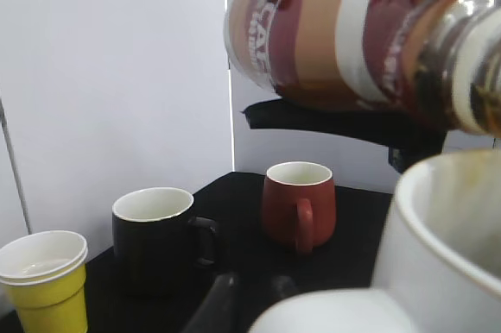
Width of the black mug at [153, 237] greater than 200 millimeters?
no
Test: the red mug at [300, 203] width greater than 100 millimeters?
no
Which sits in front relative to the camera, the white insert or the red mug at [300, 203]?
The white insert is closer to the camera.
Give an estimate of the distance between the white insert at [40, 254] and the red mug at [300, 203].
It's about 257 millimeters.
